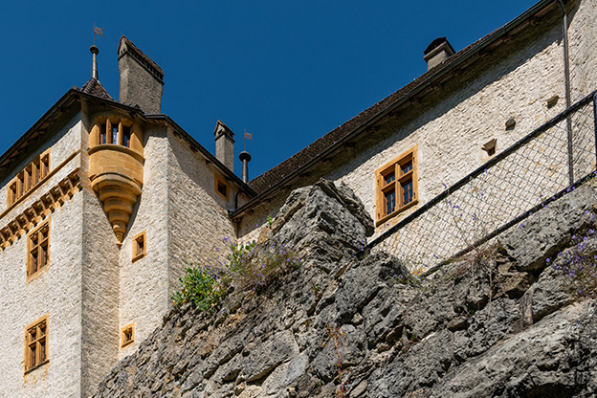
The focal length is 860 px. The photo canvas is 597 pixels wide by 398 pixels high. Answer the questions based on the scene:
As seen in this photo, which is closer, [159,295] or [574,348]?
[574,348]

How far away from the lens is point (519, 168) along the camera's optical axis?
1523cm

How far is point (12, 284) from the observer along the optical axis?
26175mm

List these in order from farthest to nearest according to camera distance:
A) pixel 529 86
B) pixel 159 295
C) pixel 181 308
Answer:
pixel 159 295
pixel 529 86
pixel 181 308

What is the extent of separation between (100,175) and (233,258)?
54.0 feet

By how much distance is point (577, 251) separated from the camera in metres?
5.60

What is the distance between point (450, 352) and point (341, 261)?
2.24 metres

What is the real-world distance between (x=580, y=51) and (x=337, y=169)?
24.2 feet

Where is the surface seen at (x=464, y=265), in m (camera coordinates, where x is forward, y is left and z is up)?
(6.37, -1.22, -0.49)

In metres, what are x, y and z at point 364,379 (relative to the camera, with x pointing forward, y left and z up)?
(6.75, -0.51, -1.40)

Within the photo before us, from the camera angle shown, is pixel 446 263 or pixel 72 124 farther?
pixel 72 124

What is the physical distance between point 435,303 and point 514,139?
1206 centimetres

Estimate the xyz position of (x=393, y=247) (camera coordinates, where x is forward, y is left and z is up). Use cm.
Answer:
(1770, -195, -99)

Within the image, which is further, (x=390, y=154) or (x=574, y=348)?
(x=390, y=154)

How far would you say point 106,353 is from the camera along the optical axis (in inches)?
909

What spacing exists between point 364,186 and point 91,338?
827 centimetres

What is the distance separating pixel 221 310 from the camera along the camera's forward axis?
8911 millimetres

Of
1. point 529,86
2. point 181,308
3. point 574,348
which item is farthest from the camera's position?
point 529,86

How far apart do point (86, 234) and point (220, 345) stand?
644 inches

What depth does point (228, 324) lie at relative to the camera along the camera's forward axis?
8.72 meters

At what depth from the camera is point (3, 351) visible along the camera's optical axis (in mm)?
25535

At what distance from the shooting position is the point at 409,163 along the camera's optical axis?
67.2 ft

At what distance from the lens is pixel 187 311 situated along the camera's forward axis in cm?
955
